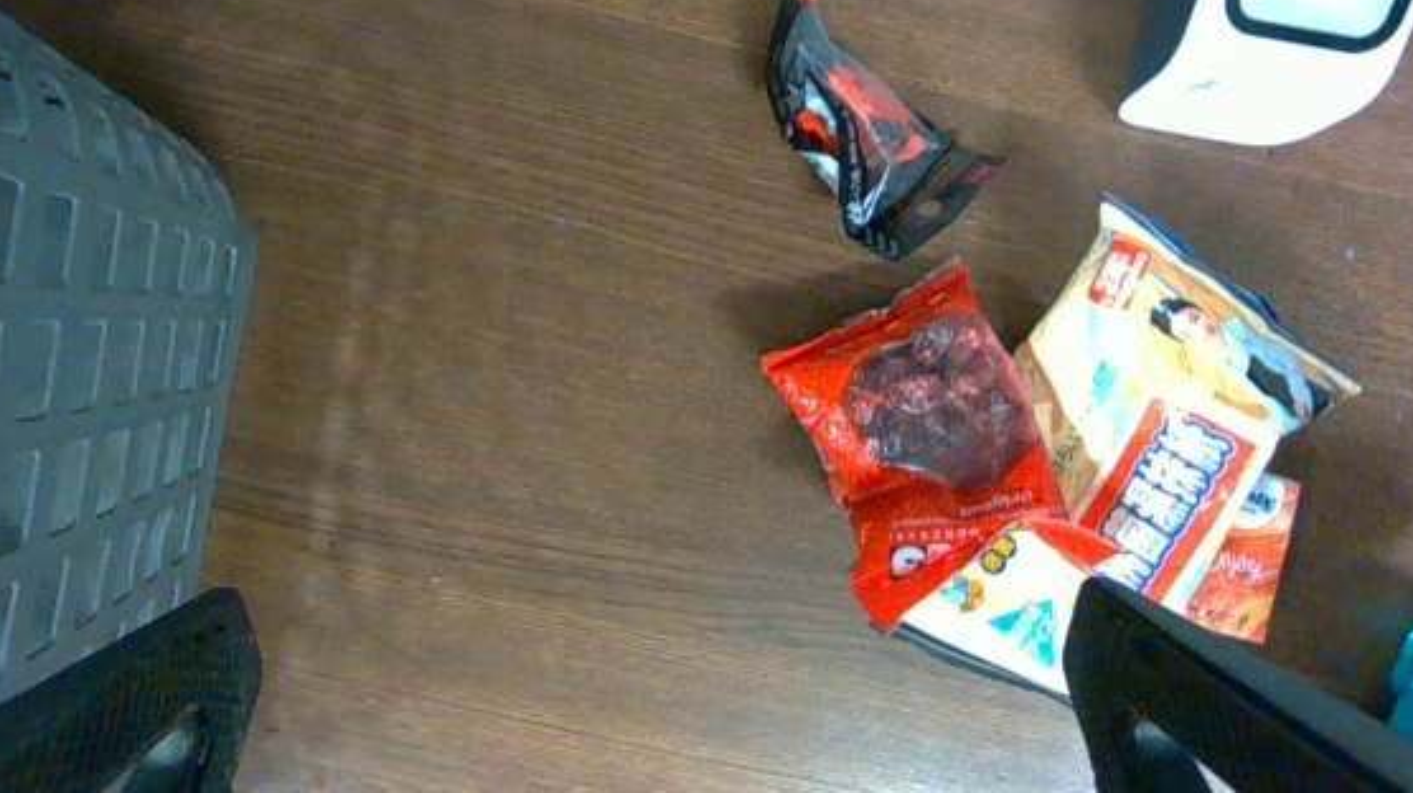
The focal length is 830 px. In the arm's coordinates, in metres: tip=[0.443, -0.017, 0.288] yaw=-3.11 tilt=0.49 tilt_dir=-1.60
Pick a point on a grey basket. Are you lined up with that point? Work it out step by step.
Grey basket: at (52, 237)
Going straight down, the gripper lands at: (643, 427)
Gap right in the picture ≈ -0.160 m
Gap up in the picture ≈ 0.062 m
Picture right, in the arm's axes = (cos(yaw), sin(yaw)) = (cos(-3.11), sin(-3.11)) = (-1.000, -0.032)
Picture up, in the arm's axes = (-sin(yaw), cos(yaw)) = (0.032, -1.000)
Move = gap right * picture right + gap up * picture up = -0.160 * (-1.000, -0.032) + 0.062 * (0.032, -1.000) = (0.162, -0.057) m
Goal = tip + move = (0.443, -0.017) + (0.162, -0.057) = (0.605, -0.074) m
Distance to move = sqrt(0.162^2 + (-0.057)^2) = 0.172 m
Lined up (within 0.02 m)? 0.172 >= 0.02, so no
